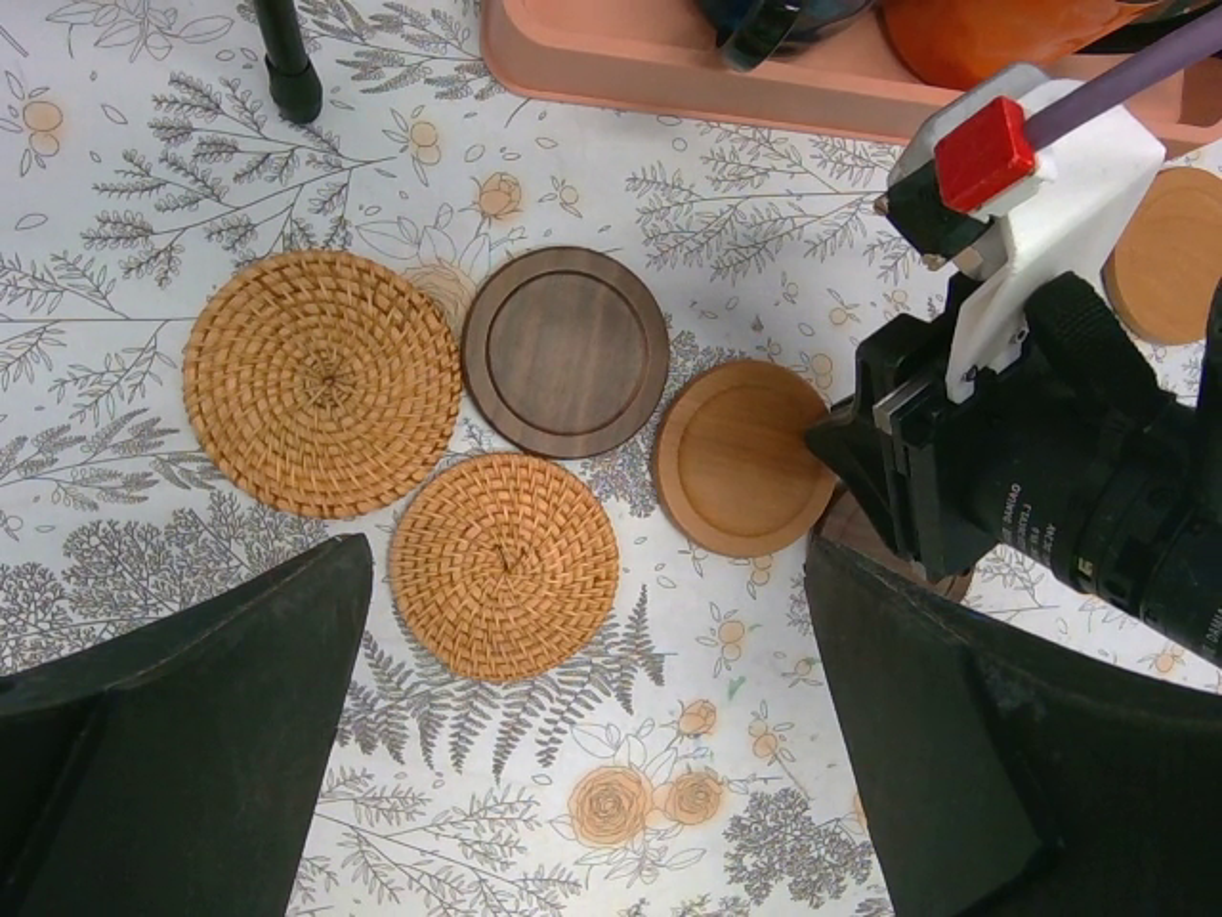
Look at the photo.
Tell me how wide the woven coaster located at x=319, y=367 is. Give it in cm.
10.6 cm
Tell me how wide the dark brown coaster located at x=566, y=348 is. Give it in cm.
8.7 cm
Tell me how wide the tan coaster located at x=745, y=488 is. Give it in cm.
7.4 cm
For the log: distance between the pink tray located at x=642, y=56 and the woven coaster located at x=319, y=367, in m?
0.174 m
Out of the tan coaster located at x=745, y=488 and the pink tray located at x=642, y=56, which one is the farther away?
The tan coaster
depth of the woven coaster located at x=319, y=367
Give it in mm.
299 mm
